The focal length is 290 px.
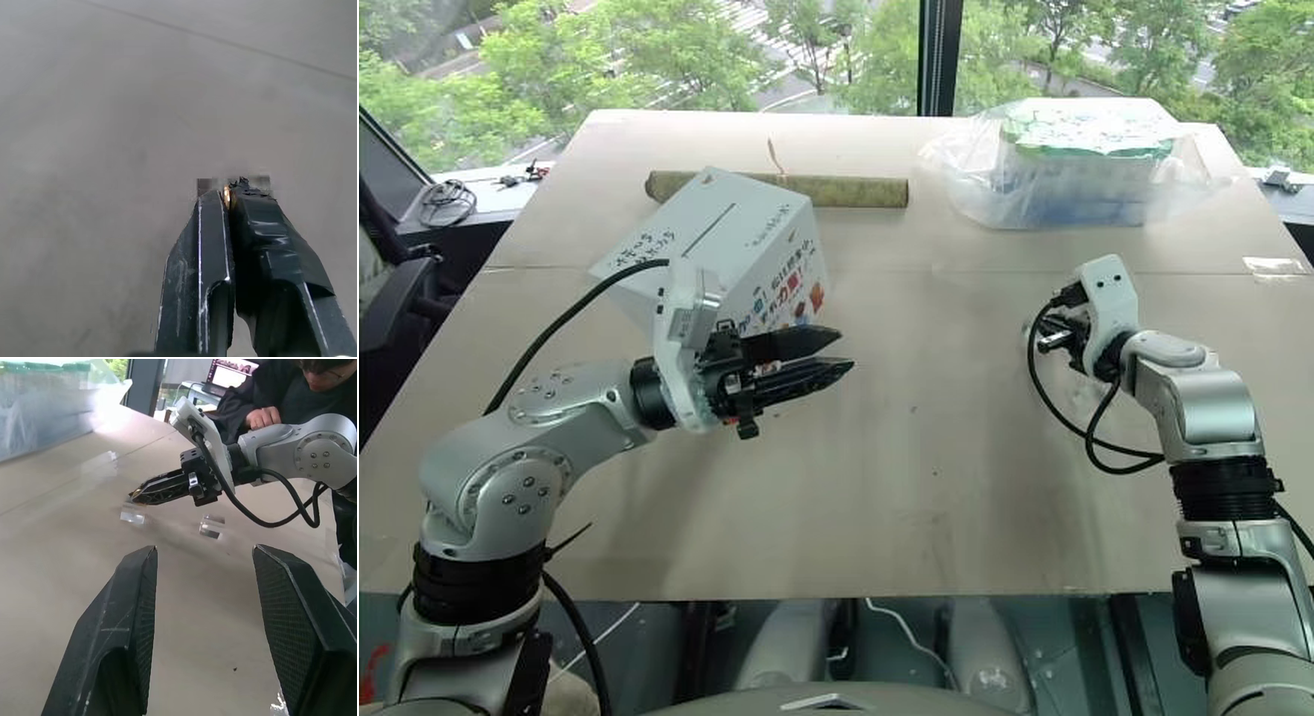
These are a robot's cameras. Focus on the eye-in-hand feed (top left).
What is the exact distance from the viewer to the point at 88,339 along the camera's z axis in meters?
0.11

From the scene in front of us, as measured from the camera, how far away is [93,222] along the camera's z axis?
13.7 cm

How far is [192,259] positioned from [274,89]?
141 mm

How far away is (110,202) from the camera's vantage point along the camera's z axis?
0.14 meters

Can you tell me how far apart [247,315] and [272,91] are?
139 millimetres

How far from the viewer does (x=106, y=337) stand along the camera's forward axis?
113 millimetres

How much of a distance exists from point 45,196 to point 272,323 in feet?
0.40

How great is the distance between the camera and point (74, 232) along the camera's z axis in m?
0.14

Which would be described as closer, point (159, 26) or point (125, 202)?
point (125, 202)

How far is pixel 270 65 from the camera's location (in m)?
0.18

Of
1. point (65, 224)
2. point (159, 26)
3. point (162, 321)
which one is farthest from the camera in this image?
point (159, 26)

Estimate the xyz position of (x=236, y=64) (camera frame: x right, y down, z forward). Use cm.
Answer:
(3.8, -7.3, 18.4)

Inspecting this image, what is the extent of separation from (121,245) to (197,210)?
0.208 ft

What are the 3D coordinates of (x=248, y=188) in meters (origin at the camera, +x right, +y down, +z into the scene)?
(0.022, 0.003, 0.090)

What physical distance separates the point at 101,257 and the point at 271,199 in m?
0.08

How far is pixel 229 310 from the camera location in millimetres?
61

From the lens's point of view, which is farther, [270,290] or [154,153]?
[154,153]

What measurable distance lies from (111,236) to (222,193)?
6.2 cm

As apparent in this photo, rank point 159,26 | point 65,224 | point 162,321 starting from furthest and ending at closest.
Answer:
point 159,26 > point 65,224 > point 162,321

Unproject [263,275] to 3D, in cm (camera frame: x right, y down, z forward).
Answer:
(1.8, 2.0, 6.0)

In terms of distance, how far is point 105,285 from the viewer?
0.401ft

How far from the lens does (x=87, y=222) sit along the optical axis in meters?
0.14
